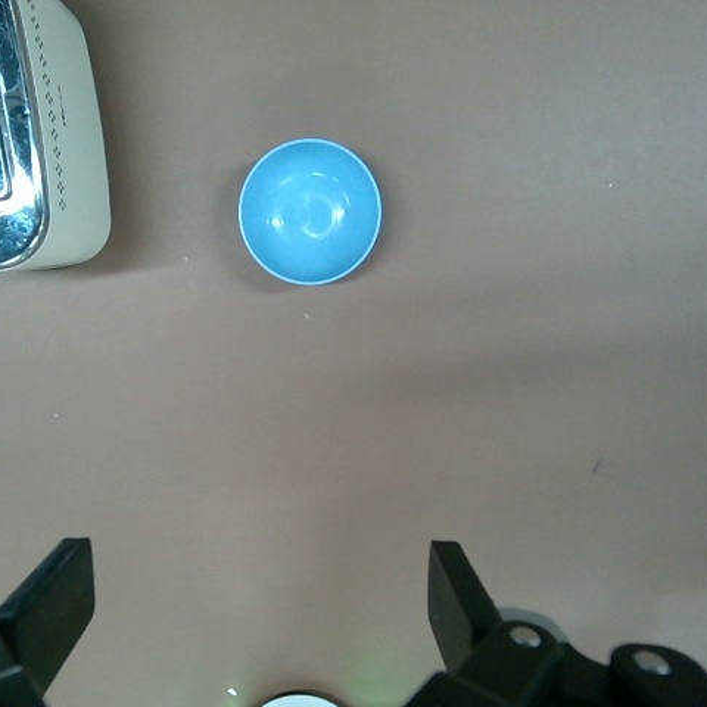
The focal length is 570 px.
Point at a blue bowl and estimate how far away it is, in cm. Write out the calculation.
Position in the image: (310, 199)
Edges: (310, 139), (310, 285)
Span in the image = 285 − 139 = 146 px
True span ≈ 13.9 cm
Distance = focal length × true span ÷ span in the image = 570 × 13.9 ÷ 146 = 54.3 cm
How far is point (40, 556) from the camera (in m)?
0.660
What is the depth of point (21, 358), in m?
0.614
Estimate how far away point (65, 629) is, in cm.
13.4
